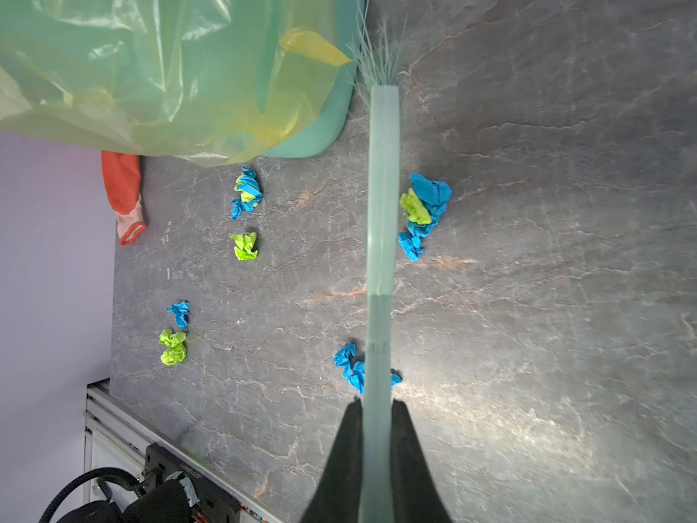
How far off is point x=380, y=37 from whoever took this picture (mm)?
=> about 268mm
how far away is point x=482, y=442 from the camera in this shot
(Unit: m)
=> about 0.231m
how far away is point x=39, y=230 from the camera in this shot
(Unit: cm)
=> about 52.8cm
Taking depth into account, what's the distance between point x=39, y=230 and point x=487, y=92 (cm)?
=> about 69.2cm
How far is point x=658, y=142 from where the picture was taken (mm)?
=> about 168mm
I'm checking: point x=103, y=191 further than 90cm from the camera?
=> no
